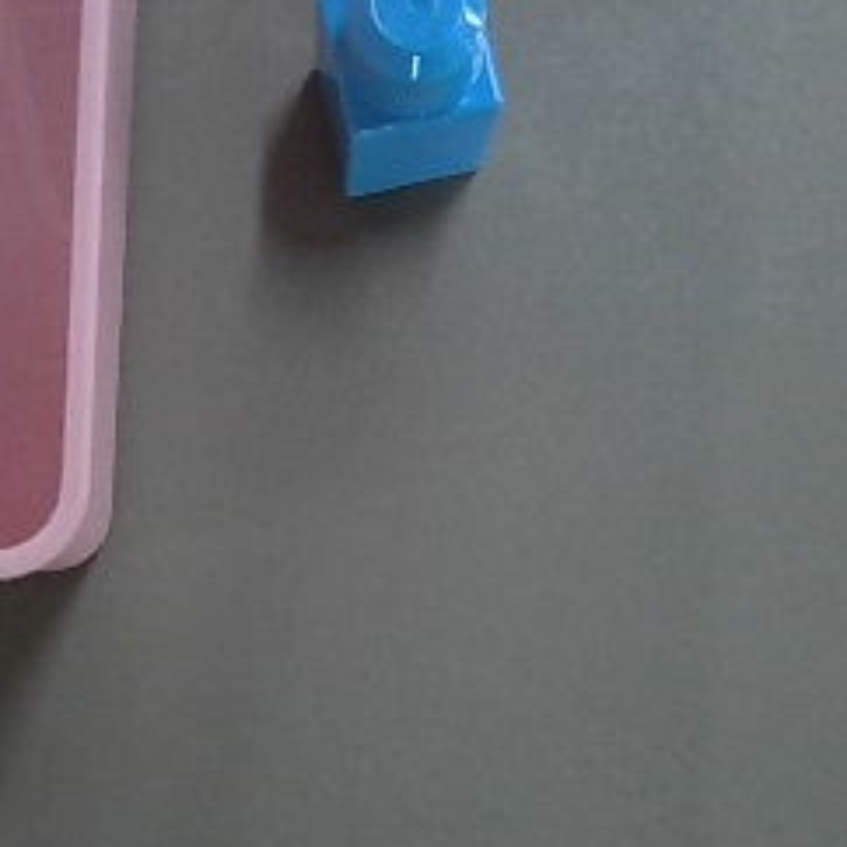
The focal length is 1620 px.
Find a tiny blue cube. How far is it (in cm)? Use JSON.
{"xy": [404, 50], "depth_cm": 30.0}
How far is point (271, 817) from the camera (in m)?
0.34
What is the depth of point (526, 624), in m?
0.35
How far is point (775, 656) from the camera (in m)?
0.34
